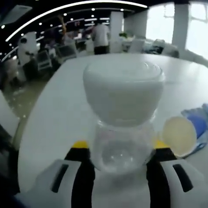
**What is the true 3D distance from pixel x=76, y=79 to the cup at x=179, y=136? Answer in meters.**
About 0.421 m

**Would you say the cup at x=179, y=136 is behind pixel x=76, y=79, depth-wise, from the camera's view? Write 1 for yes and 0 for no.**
0

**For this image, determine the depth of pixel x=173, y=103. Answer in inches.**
About 9.6 in

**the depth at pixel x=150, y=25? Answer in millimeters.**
About 2474 mm

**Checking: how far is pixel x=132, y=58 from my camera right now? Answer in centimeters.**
About 63.1 cm

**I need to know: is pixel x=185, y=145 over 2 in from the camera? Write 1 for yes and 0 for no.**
1

